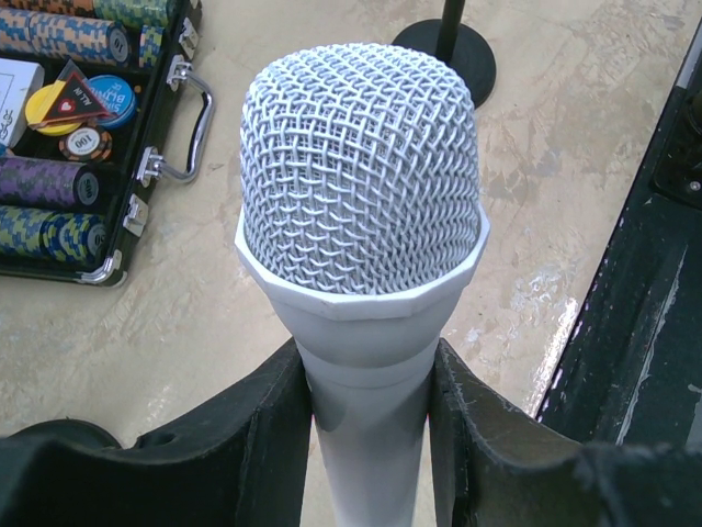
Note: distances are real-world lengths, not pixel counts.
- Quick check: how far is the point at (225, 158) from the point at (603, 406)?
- 39 cm
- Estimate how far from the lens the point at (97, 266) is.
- 38 cm
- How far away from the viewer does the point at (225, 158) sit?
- 44 cm
